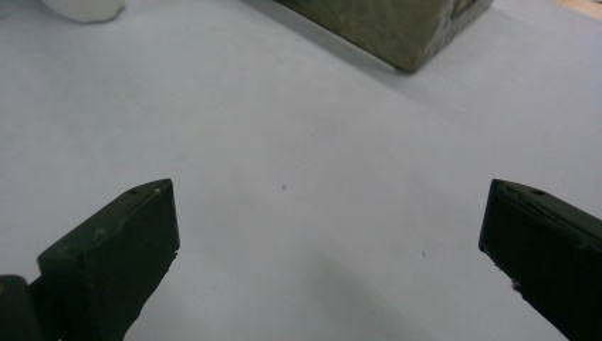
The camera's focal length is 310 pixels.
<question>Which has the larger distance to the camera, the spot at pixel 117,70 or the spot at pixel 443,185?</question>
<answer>The spot at pixel 117,70</answer>
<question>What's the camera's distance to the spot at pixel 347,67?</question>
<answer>23.6 centimeters</answer>
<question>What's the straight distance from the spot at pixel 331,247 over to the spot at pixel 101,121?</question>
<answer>16.9 centimeters</answer>
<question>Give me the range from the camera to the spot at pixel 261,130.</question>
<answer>20.1 centimeters</answer>
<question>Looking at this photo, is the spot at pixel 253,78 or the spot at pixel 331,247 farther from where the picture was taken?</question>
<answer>The spot at pixel 253,78</answer>
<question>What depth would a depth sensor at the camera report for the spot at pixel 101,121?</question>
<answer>20.2 centimeters</answer>
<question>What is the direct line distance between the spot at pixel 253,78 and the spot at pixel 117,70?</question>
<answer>10.3 centimeters</answer>
